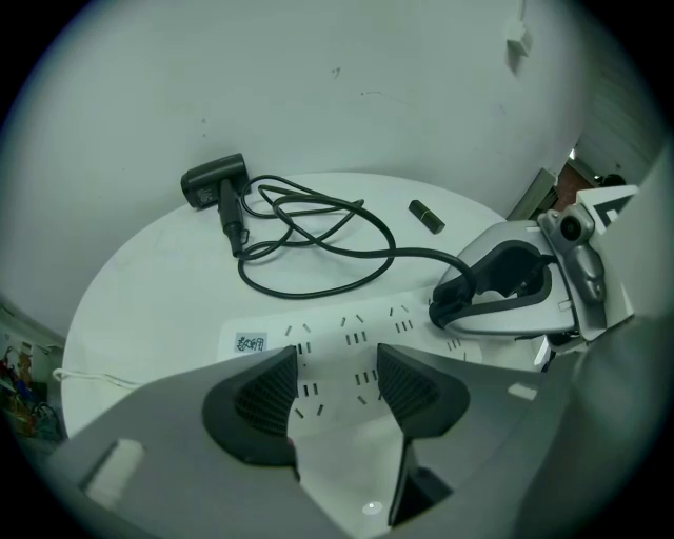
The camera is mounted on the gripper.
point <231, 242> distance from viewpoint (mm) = 179
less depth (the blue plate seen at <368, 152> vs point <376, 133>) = Not in this picture.
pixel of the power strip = <339, 330>
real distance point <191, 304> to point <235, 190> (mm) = 201
